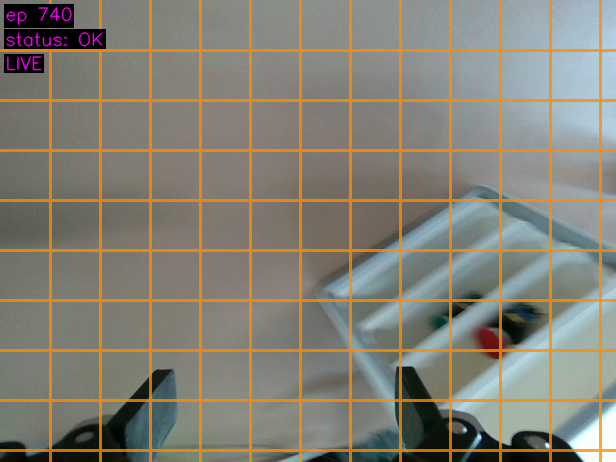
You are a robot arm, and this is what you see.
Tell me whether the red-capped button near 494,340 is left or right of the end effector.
right
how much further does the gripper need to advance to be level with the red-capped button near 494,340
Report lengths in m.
0.243
